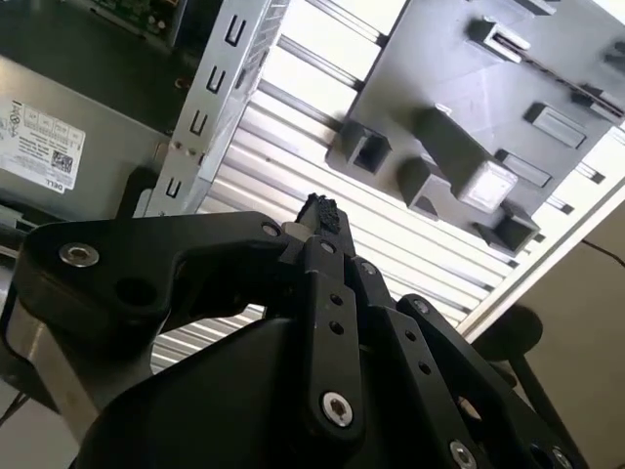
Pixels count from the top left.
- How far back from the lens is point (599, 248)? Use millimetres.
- 1393 millimetres
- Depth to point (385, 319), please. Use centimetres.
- 9.4 centimetres
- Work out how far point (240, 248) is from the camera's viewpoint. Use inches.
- 3.9 inches
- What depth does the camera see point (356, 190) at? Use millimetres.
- 384 millimetres
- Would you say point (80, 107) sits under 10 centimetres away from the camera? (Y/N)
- N
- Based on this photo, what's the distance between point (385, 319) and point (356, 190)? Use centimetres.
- 29.9 centimetres
